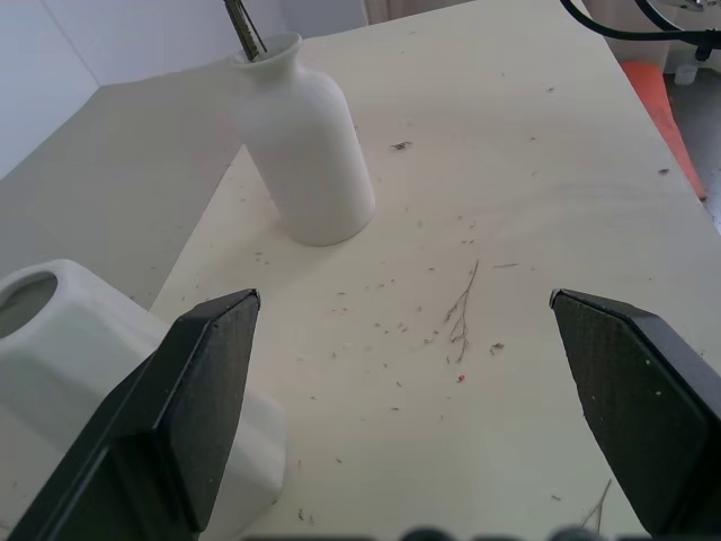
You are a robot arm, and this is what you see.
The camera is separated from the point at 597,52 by 0.434 m.
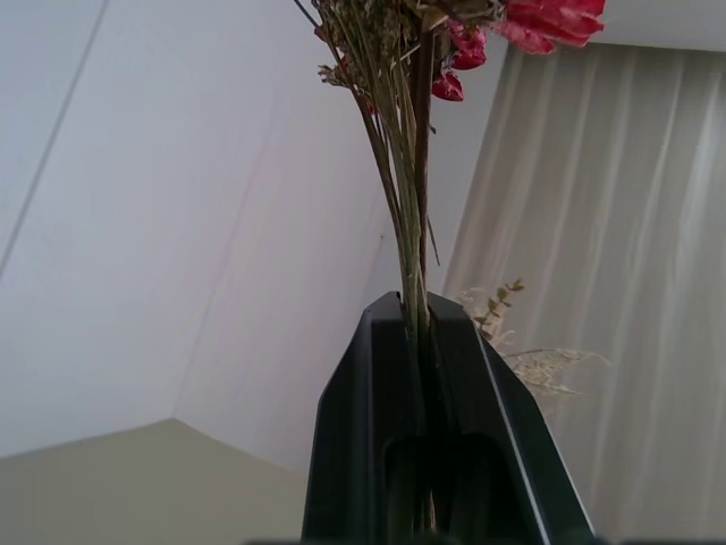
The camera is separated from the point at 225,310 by 0.918 m.
